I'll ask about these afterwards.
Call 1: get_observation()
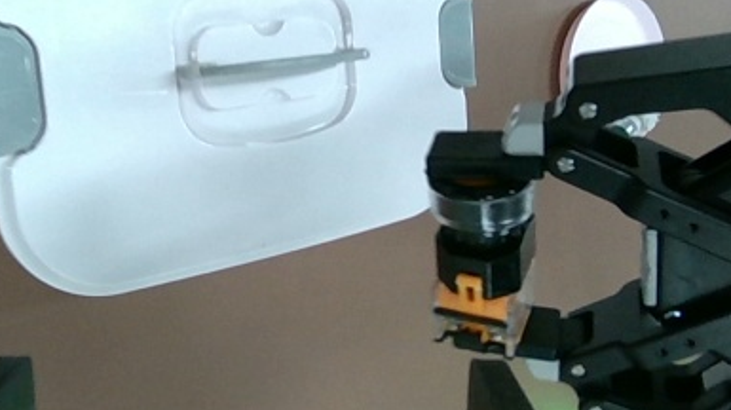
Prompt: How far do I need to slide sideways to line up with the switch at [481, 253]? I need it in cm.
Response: right 7.9 cm

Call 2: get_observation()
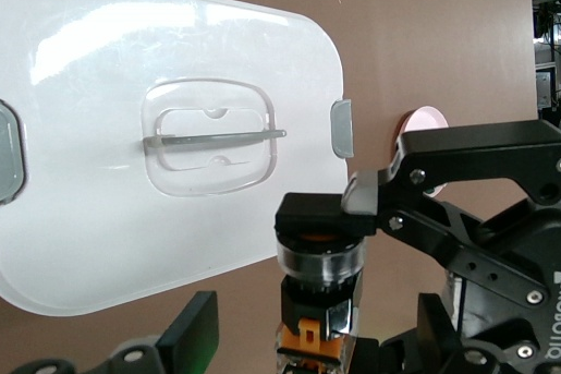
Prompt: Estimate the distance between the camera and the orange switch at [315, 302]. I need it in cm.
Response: approx. 14.9 cm

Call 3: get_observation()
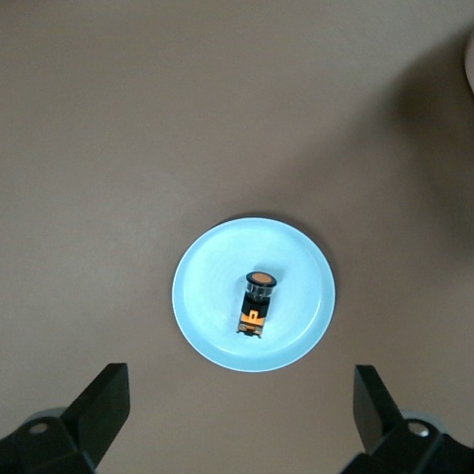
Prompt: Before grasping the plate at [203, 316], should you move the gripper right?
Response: no

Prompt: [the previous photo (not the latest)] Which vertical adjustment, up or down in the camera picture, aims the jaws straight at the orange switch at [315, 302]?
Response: up

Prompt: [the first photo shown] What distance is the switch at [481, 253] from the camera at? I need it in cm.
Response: approx. 27.6 cm

